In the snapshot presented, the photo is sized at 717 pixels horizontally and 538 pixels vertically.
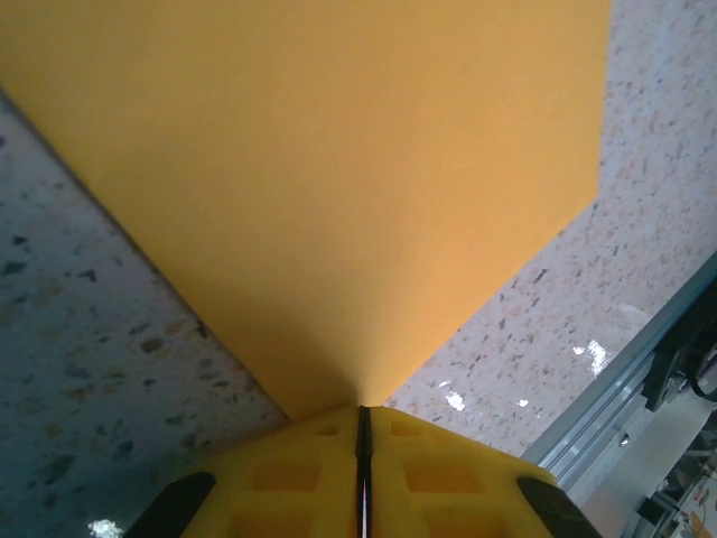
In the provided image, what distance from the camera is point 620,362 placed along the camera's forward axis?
22.4cm

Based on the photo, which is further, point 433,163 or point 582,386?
point 582,386

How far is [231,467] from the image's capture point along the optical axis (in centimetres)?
6.4

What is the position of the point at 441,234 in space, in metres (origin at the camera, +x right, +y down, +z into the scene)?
(0.017, -0.007, 0.088)

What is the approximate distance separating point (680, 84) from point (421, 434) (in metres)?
0.13

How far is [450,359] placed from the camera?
11.1cm

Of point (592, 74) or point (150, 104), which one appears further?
point (592, 74)

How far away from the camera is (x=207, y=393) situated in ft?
0.23

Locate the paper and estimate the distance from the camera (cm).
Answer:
[336,168], 6.6 cm

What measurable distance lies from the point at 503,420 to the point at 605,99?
10.6cm

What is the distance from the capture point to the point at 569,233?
125mm

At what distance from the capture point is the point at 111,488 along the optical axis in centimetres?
6.5

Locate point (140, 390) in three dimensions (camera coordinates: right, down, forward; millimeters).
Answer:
(-31, 17, 61)

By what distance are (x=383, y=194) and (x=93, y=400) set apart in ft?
0.17

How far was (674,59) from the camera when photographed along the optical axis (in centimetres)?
12.1

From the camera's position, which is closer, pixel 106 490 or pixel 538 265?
pixel 106 490

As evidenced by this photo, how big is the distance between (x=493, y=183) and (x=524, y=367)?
3.07 inches

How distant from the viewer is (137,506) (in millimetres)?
69
